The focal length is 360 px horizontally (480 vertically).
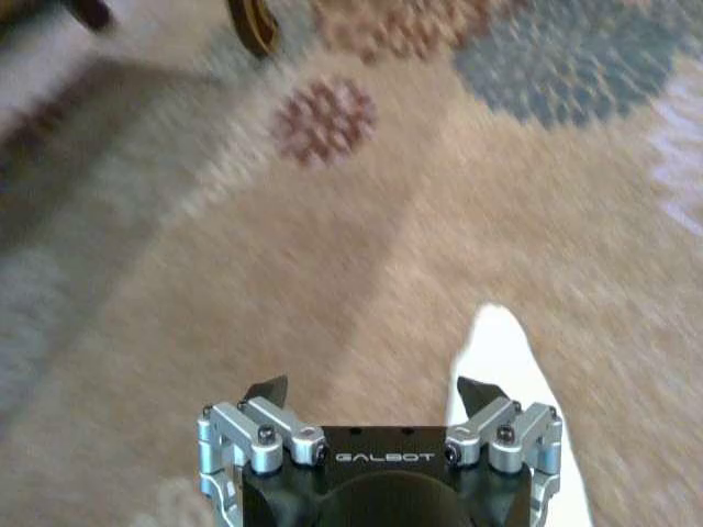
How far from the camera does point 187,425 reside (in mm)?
423

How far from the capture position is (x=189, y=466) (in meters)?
0.400

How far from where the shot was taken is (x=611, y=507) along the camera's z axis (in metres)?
0.313

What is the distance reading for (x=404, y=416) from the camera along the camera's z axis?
0.385 metres

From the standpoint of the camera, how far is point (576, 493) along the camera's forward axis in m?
0.332
